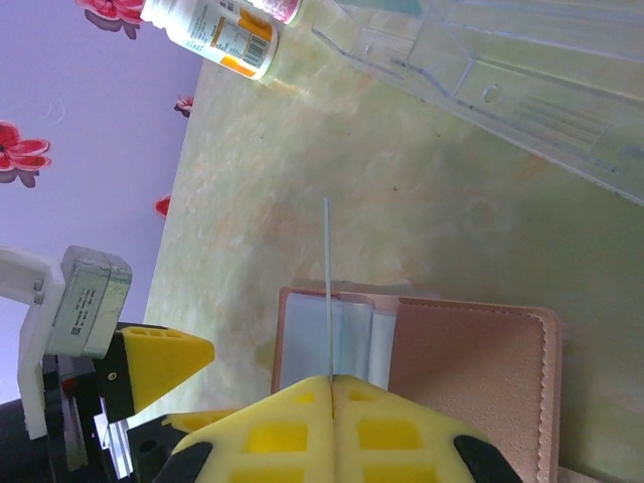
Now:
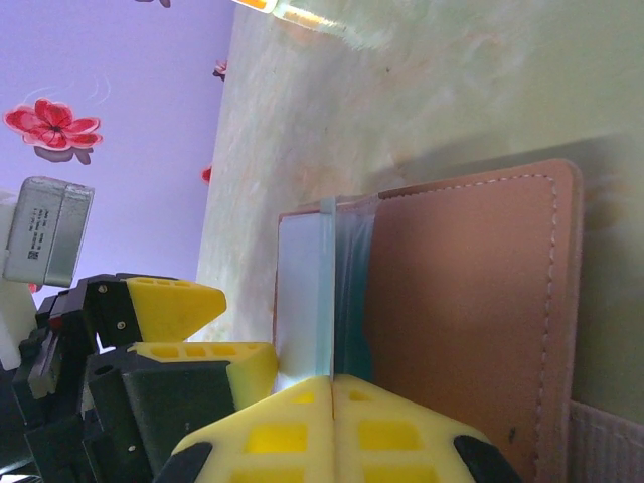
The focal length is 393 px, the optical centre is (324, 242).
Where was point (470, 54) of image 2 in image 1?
[470, 207]
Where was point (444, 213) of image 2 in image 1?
[458, 328]
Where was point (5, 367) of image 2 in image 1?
[31, 436]
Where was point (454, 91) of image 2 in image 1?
[457, 229]
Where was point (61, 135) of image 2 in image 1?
[5, 155]
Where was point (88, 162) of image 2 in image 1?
[32, 185]
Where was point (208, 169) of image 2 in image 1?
[164, 201]
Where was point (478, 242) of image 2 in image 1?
[486, 355]
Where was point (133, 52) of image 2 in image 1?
[92, 79]
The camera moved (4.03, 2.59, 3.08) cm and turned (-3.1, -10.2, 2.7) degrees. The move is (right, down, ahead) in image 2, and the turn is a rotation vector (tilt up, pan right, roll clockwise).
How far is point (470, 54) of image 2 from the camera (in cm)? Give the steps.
Match in image 1: (470, 207)
Lens distortion: small
With the camera's turn undone = (470, 207) rotated by (3.1, 10.2, -2.7) degrees = (555, 172)
Shift in y = 172 - 54 = 118 px
Pixels from centre = 172 - 242 = -70 px
Depth = (focal length · move down - pixels from centre · move ahead) / shift = (393 · 2.59 - (-70) · 3.08) / 118 = (1017.87 - (-215.6)) / 118 = 1233.47 / 118 = 10.5 cm
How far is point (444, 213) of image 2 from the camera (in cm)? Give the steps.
Match in image 1: (458, 328)
Lens distortion: small
With the camera's turn undone = (458, 328) rotated by (3.1, 10.2, -2.7) degrees = (544, 304)
Shift in x = 544 - 444 = 100 px
Pixels from centre = 544 - 324 = 220 px
Depth = (focal length · move right - pixels from centre · move ahead) / shift = (393 · 4.03 - 220 · 3.08) / 100 = (1583.79 - 677.6) / 100 = 906.19 / 100 = 9.1 cm
